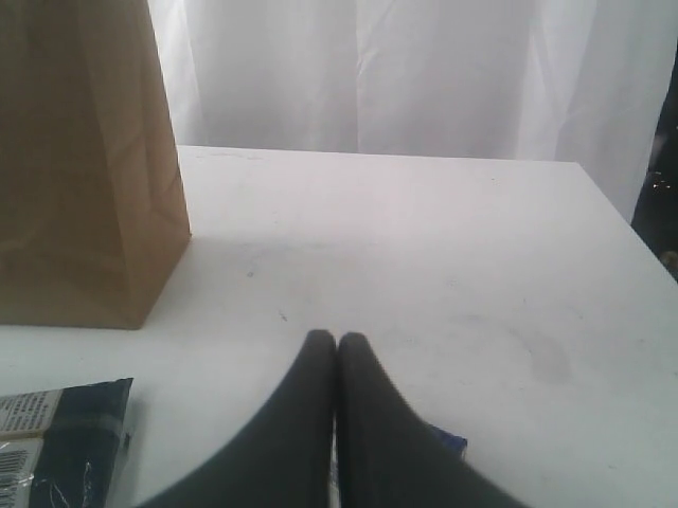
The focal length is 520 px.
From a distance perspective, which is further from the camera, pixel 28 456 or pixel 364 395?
pixel 28 456

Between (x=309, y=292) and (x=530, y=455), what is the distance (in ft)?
0.692

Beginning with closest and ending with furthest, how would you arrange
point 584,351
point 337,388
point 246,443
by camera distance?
point 246,443 → point 337,388 → point 584,351

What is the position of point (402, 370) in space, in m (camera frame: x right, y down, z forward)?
(0.045, 0.098, 0.363)

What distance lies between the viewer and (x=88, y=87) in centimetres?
31.5

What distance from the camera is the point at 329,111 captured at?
76.4cm

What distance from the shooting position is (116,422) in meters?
0.306

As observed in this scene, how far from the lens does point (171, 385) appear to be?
0.356 meters

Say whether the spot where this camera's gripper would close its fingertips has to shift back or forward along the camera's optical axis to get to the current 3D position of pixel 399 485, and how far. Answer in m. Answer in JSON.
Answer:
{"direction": "back", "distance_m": 0.056}

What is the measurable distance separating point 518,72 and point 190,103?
1.545 feet

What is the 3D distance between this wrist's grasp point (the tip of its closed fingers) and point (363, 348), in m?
0.015

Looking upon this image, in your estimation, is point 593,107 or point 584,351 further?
point 593,107

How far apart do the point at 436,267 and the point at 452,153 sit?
33.5cm

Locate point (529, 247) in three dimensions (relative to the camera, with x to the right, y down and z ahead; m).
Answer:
(0.184, 0.016, 0.505)

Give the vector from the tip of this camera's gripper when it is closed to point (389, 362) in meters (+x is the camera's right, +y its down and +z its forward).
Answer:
(0.037, 0.062, 0.251)

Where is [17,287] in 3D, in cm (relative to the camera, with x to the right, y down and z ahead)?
(-23.6, 4.2, 38.9)

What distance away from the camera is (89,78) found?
1.028 feet

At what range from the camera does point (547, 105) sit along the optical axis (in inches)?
28.13

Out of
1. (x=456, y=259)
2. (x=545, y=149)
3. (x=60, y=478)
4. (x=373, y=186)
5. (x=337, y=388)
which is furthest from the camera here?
(x=545, y=149)

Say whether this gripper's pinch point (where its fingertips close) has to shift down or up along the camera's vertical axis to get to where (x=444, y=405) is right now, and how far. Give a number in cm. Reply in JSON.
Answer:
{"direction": "down", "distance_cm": 8.0}

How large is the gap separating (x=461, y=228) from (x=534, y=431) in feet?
0.839

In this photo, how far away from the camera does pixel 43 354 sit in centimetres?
38.6

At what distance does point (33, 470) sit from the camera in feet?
0.899

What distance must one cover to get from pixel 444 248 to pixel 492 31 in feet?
1.120

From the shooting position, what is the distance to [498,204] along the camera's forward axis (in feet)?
1.922

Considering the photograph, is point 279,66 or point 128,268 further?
point 279,66

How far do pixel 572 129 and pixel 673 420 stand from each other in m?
0.491
